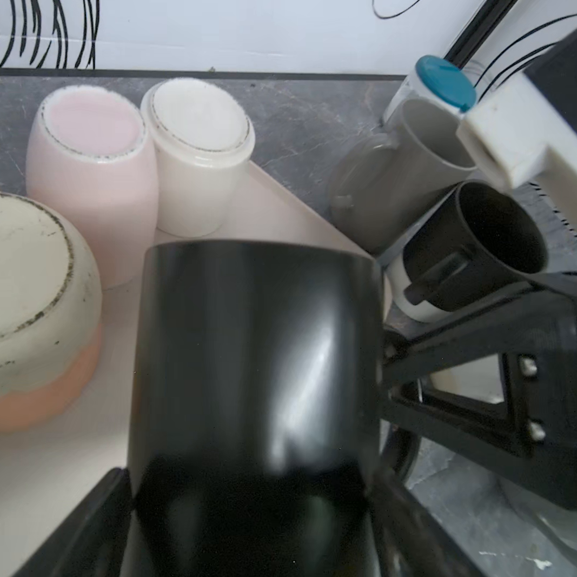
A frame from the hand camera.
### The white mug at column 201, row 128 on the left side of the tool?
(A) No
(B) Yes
(B) Yes

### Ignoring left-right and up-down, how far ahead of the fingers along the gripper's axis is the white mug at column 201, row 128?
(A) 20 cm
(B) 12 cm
(A) 20 cm

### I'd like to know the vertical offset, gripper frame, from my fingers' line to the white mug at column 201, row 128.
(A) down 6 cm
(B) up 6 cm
(B) up 6 cm

